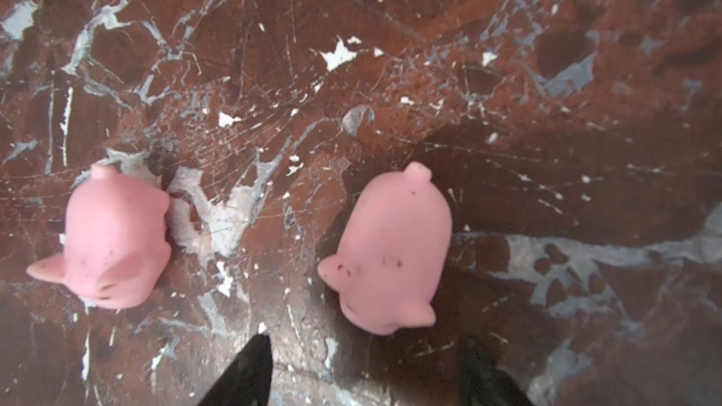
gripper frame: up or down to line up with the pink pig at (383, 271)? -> Shift up.
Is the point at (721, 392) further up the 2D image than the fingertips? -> No.
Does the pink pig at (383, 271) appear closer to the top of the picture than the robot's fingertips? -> Yes.
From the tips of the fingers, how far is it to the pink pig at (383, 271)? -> About 25 mm from the pink pig at (383, 271).
